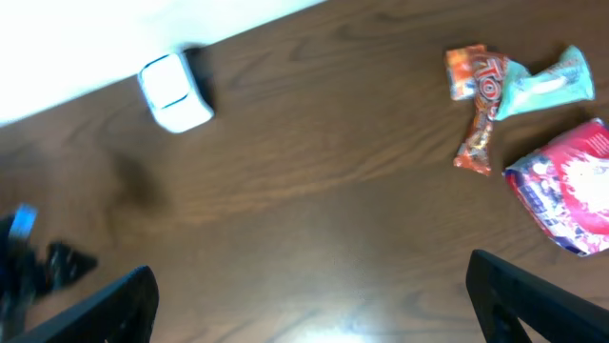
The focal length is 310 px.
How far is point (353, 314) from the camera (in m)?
0.47
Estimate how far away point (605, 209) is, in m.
0.36
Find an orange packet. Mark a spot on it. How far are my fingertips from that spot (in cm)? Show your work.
Where the fingertips would meet: at (301, 283), depth ≈ 9.5 cm
Orange packet: at (489, 62), depth ≈ 43.7 cm
Ahead = object depth - fingertip depth = 43.7 - 9.5 = 34.2 cm
Right of the fingertips ≈ 26.9 cm
Down from the fingertips ≈ -18.9 cm
Straight-line distance = sqrt(ahead^2 + right^2 + down^2) = sqrt(34.2^2 + 26.9^2 + (-18.9)^2) = 47.4 cm
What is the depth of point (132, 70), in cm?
64.2
